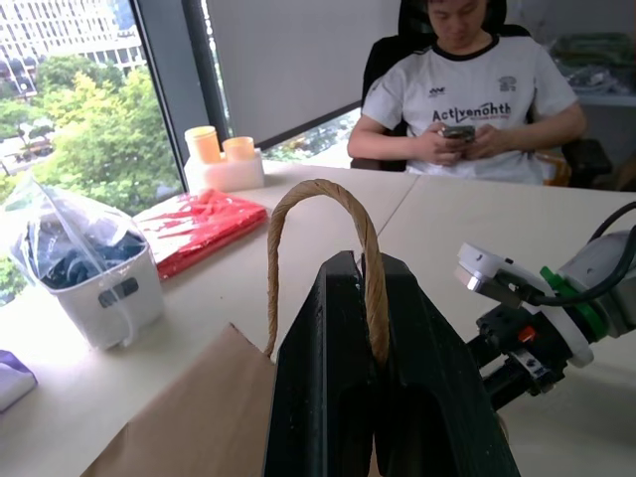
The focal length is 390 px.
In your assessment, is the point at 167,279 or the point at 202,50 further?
the point at 202,50

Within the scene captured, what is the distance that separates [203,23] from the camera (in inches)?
36.37

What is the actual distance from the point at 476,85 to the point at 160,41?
0.809 metres

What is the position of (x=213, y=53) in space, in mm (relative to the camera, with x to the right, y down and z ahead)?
(-254, -468, 969)

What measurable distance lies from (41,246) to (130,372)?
6.06 inches

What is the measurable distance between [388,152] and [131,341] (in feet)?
2.732

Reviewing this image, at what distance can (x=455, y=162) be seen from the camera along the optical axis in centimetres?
97.0

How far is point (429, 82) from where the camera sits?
1.052 metres

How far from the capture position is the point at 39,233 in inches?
15.55

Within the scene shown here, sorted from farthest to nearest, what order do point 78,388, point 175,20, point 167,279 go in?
point 175,20
point 167,279
point 78,388

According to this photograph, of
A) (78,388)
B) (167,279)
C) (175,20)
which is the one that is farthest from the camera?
(175,20)

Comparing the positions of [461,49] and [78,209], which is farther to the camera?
[461,49]

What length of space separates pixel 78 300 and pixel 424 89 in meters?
0.986

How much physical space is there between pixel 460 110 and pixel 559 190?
48.9cm

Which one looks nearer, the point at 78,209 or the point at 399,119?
the point at 78,209

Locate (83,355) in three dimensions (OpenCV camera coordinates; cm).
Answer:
(-23.9, 11.8, 40.4)

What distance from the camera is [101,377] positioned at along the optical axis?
0.377 metres

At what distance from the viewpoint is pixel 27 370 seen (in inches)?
14.59

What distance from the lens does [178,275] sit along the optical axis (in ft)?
1.689

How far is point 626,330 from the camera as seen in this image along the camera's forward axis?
25.5cm

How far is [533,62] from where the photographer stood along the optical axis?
3.291 feet

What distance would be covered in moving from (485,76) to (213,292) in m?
0.920

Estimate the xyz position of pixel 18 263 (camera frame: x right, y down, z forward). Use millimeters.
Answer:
(-299, 23, 392)
